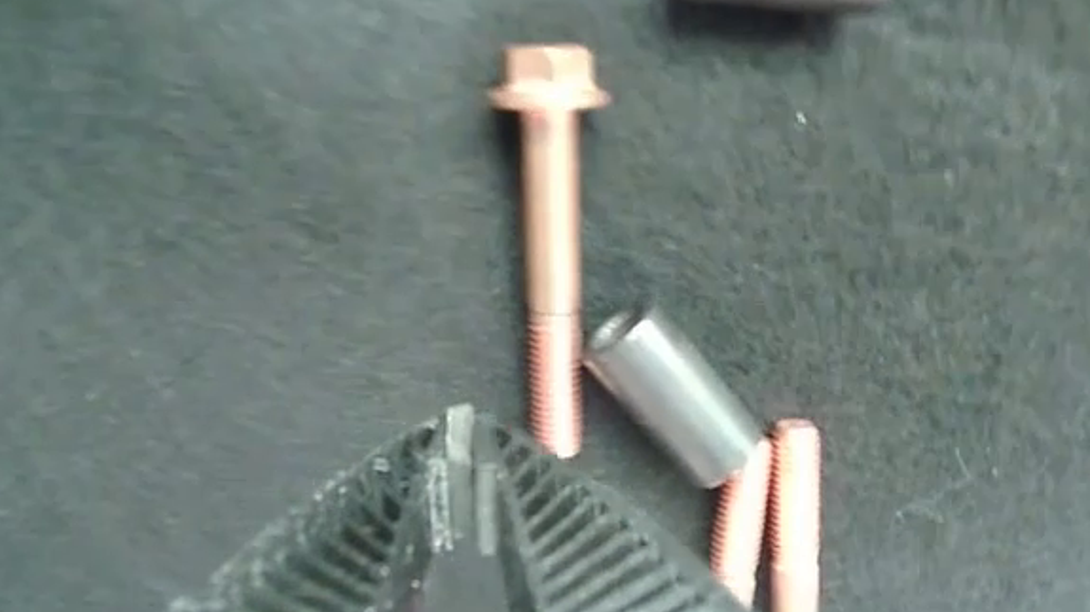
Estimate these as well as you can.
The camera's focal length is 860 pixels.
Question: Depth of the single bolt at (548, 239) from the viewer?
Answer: 148 millimetres

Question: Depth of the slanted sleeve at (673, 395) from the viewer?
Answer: 150 millimetres

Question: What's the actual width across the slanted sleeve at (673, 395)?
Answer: 17 millimetres

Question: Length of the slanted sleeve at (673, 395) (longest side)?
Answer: 36 millimetres

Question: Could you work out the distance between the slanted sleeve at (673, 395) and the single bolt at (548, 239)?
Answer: 35 millimetres

